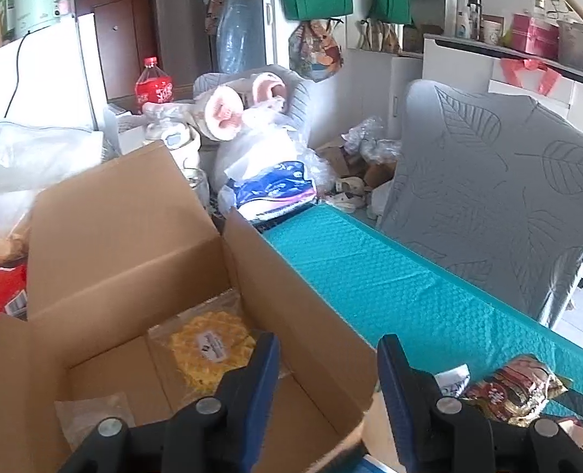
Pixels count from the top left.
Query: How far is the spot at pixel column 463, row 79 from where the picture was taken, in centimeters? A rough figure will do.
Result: I'd say 133 cm.
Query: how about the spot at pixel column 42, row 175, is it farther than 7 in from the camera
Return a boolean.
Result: true
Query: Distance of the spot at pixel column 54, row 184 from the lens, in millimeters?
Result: Roughly 419 mm from the viewpoint.
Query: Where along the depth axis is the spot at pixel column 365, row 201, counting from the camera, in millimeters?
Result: Close to 1865 mm.
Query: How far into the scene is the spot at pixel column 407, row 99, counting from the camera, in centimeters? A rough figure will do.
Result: 56 cm from the camera.
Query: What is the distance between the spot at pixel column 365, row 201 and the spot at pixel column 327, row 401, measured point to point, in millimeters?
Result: My estimate is 1711 mm.
